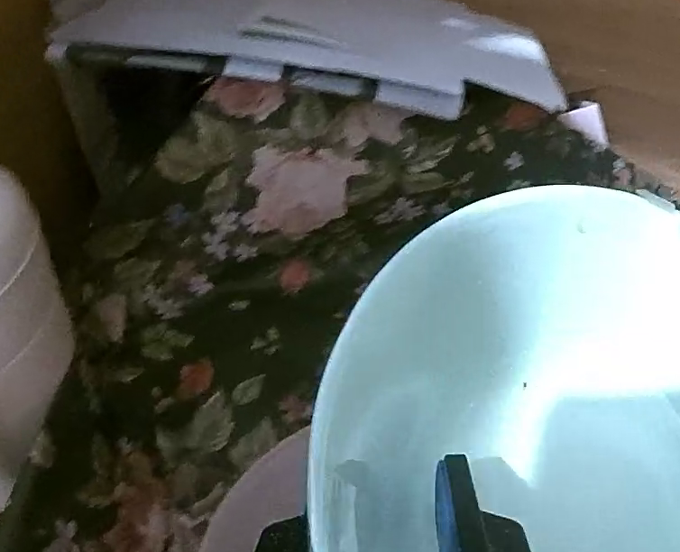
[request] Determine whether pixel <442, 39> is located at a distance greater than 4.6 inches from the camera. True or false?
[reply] true
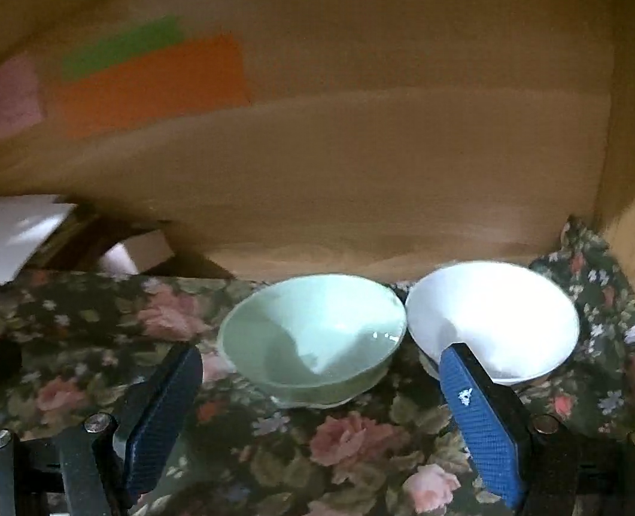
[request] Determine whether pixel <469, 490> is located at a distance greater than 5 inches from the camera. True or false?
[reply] true
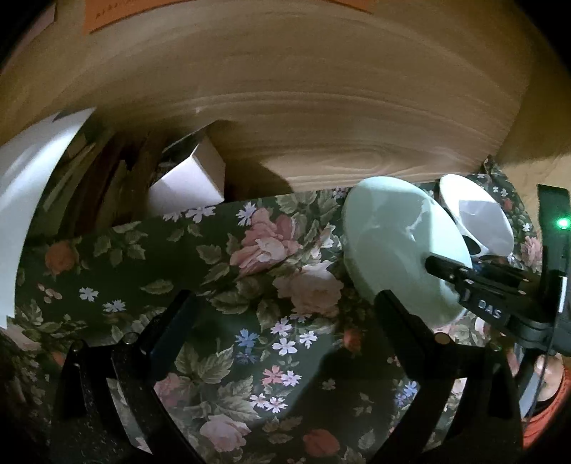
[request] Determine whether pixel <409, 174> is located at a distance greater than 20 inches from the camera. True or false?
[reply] false
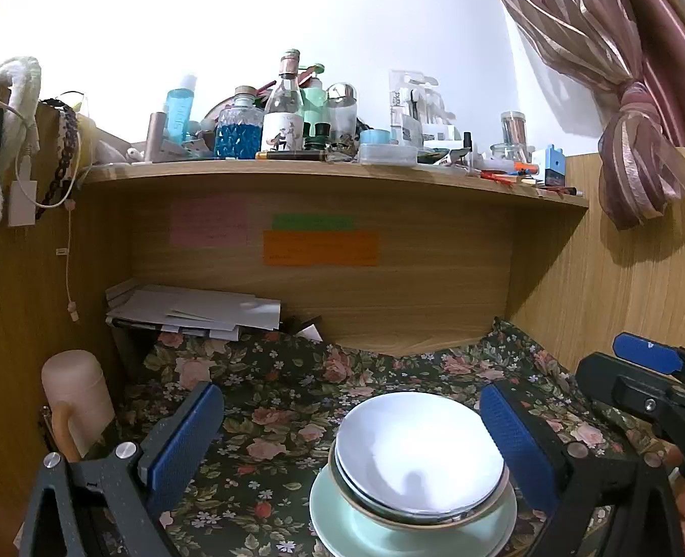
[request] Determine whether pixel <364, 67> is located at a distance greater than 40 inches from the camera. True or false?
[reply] false
